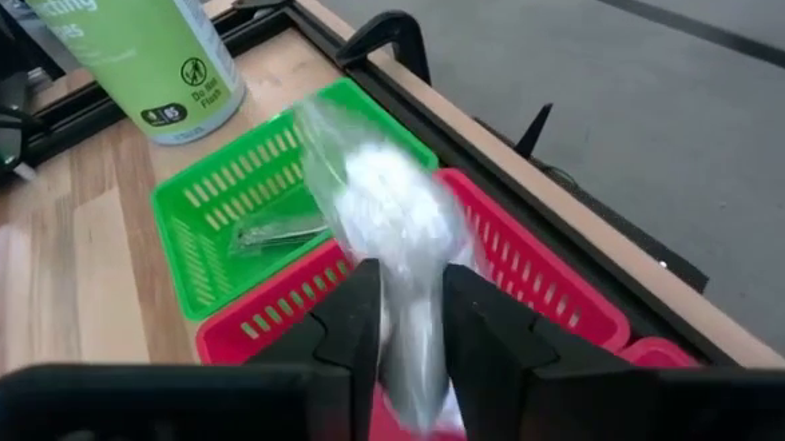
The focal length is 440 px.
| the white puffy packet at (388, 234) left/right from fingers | Left by 5 millimetres |
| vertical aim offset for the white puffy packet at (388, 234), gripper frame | Up by 9 millimetres |
